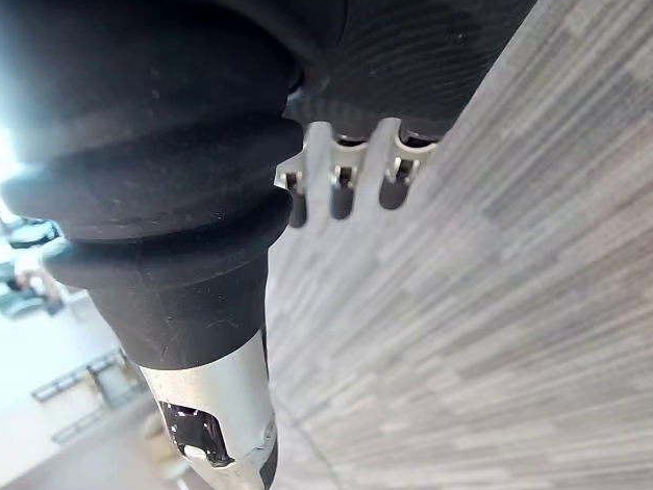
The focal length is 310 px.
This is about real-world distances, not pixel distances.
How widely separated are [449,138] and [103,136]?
64.7 centimetres

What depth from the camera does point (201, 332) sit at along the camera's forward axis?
60 mm

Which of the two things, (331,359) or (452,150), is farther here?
(331,359)

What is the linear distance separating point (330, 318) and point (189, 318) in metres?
1.09

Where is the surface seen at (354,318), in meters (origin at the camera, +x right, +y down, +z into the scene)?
(0.092, 0.243, 1.018)

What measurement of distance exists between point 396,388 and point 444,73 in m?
1.05

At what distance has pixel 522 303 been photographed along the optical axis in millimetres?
617

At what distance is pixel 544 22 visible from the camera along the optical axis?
455 millimetres

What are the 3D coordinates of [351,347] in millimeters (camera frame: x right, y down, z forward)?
(88, 363, 1094)

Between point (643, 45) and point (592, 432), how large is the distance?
2.156ft

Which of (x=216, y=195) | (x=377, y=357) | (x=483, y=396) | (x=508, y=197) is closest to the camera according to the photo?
(x=216, y=195)

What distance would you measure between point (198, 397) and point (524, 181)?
2.009 ft

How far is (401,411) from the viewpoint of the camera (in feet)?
3.34

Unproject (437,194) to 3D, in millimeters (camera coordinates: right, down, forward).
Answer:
(229, -103, 662)

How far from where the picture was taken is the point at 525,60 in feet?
1.59

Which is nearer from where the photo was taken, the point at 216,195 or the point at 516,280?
the point at 216,195

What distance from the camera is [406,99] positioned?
3.91 inches

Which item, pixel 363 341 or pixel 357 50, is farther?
pixel 363 341

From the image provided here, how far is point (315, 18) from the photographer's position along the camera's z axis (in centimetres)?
5.3

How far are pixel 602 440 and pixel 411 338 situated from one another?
417 millimetres

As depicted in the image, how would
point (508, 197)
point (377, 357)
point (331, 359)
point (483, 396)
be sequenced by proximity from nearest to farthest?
point (508, 197)
point (483, 396)
point (377, 357)
point (331, 359)

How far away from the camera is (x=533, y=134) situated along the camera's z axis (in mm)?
511

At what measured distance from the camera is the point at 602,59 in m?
0.43
